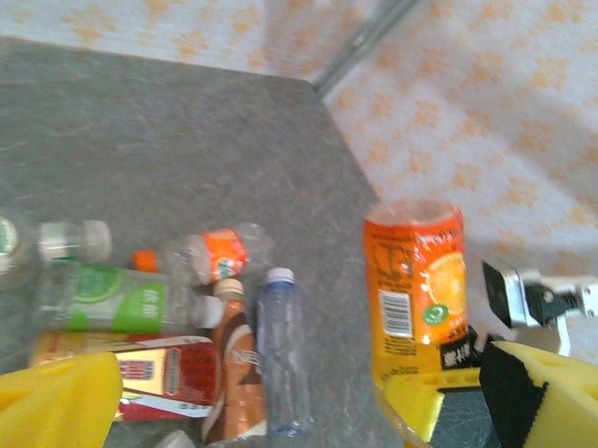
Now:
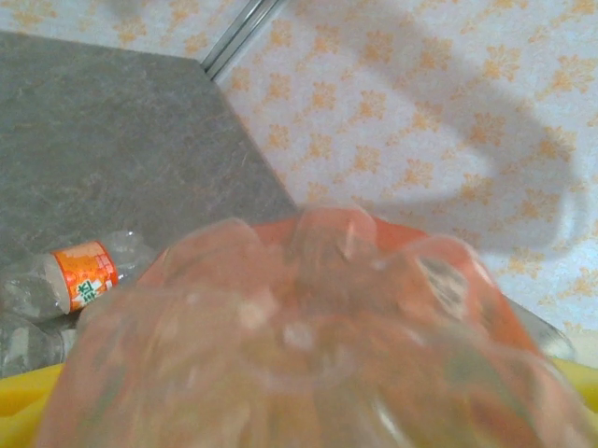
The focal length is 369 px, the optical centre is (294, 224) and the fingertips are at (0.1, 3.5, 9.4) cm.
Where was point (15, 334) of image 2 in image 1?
[177, 290]
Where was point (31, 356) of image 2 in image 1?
[186, 309]
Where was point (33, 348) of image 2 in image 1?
[187, 304]
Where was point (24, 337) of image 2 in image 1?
[183, 294]
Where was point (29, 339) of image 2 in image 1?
[185, 296]
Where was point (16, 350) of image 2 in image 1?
[178, 302]
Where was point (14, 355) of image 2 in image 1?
[176, 306]
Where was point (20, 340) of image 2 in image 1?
[180, 295]
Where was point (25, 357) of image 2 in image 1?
[183, 310]
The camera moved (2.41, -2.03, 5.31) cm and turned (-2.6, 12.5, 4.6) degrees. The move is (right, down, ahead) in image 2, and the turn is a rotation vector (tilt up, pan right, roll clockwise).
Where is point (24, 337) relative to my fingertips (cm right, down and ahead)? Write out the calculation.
In image 1: (183, 294)
Lens distortion: small
Without the rotation = (183, 294) rotated by (2.6, -12.5, -4.6) degrees = (95, 295)
Disparity in x = 95 - 24 = 71 px
Pixels from centre = 95 - 294 = -199 px
Depth = (focal length * move right - pixels from centre * move ahead) / disparity = (369 * 2.41 - (-199) * 5.31) / 71 = (889.29 - (-1056.69)) / 71 = 1945.98 / 71 = 27.4 cm
Right of the camera: about -20.3 cm
Down from the camera: about 8.5 cm
Offset = (right, down, depth) - fingertips = (-20.3, 8.5, 27.4) - (0.1, 3.5, 9.4) = (-20.4, 5.0, 18.0) cm
Between the fingers? no
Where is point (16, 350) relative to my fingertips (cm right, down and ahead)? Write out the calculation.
In image 1: (178, 302)
Lens distortion: small
Without the rotation = (178, 302) rotated by (2.6, -12.5, -4.6) degrees = (90, 305)
Disparity in x = 90 - 16 = 74 px
Pixels from centre = 90 - 294 = -204 px
Depth = (focal length * move right - pixels from centre * move ahead) / disparity = (369 * 2.41 - (-204) * 5.31) / 74 = (889.29 - (-1083.24)) / 74 = 1972.53 / 74 = 26.7 cm
Right of the camera: about -20.4 cm
Down from the camera: about 9.2 cm
Offset = (right, down, depth) - fingertips = (-20.4, 9.2, 26.7) - (0.1, 3.5, 9.4) = (-20.5, 5.7, 17.3) cm
Between the fingers? no
